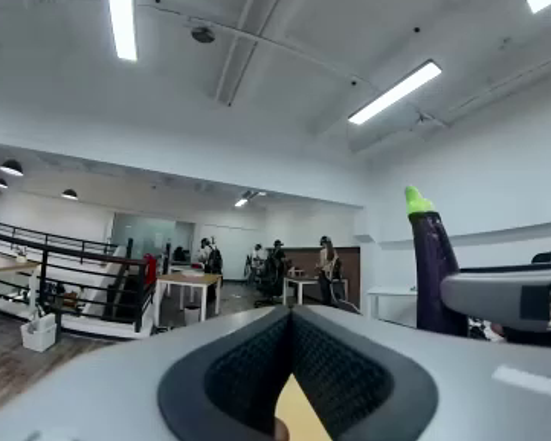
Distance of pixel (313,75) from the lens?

284.5 centimeters

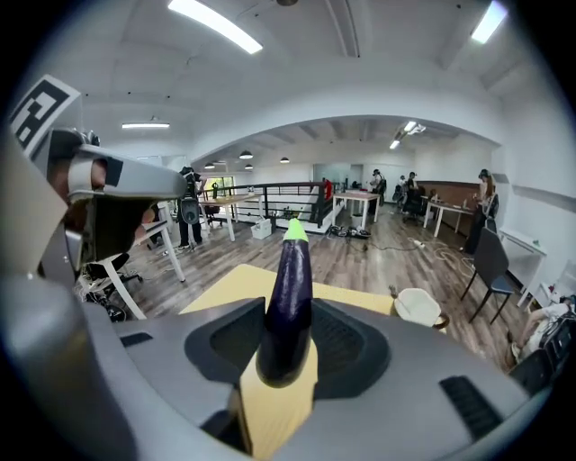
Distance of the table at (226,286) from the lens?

38.6 centimeters

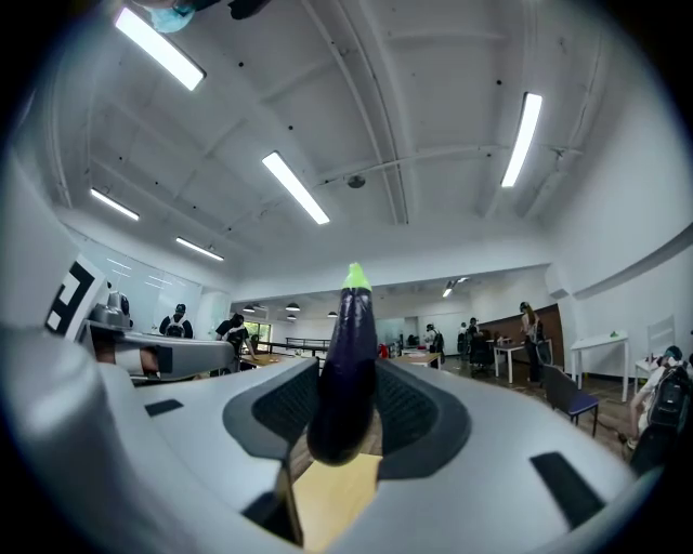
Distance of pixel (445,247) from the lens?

294.1 centimeters

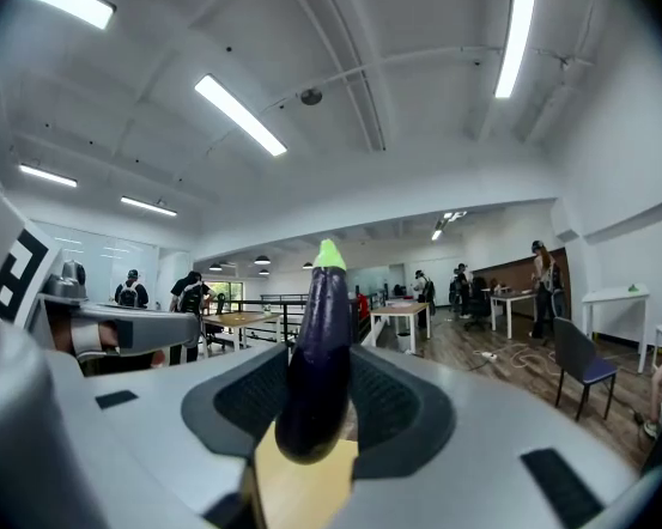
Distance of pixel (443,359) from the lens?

242.9 centimeters

